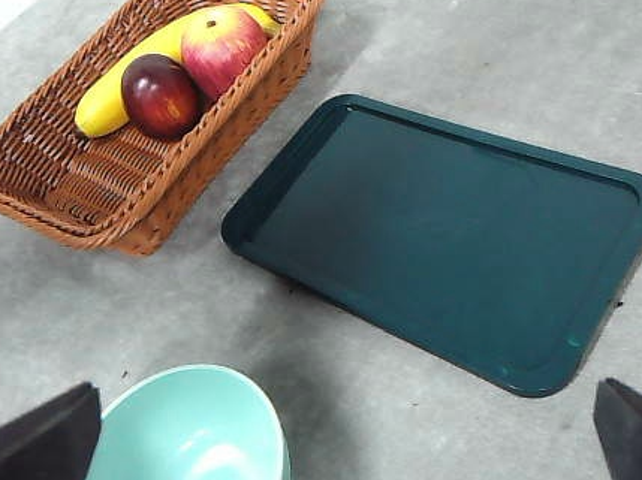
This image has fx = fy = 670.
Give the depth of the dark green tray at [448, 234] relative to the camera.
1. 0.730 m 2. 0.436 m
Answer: 2. 0.436 m
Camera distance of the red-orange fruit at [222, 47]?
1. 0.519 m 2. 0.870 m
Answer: 1. 0.519 m
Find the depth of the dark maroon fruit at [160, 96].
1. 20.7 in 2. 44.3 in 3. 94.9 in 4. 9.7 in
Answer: 1. 20.7 in
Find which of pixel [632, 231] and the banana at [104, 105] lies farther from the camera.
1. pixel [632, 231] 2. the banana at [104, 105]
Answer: 2. the banana at [104, 105]
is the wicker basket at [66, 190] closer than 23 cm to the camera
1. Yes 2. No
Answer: 2. No
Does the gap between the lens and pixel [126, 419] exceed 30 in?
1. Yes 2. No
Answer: 2. No
